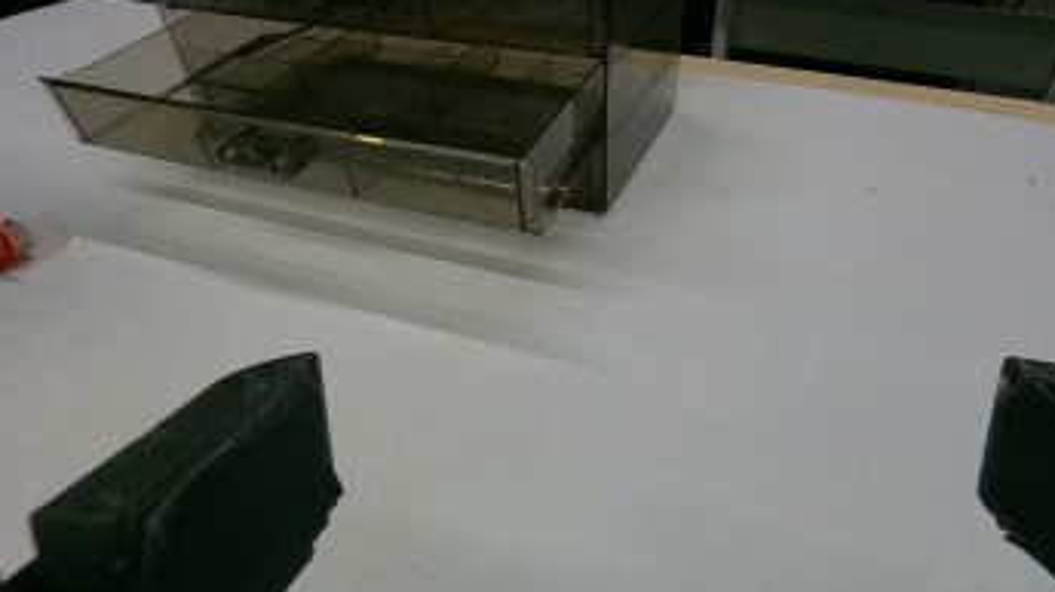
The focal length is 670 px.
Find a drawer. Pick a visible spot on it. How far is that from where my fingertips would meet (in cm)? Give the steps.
Where the fingertips would meet: at (646, 372), depth ≈ 11.2 cm
Drawer: at (440, 127), depth ≈ 29.5 cm
Forward = object depth - fingertip depth = 29.5 - 11.2 = 18.3 cm
Right of the fingertips ≈ -7.7 cm
Down from the fingertips ≈ -9.8 cm
Straight-line distance = sqrt(forward^2 + right^2 + down^2) = sqrt(18.3^2 + (-7.7)^2 + (-9.8)^2) = 22.1 cm
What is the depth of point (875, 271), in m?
0.28
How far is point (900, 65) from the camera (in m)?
1.33
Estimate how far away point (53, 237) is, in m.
0.30
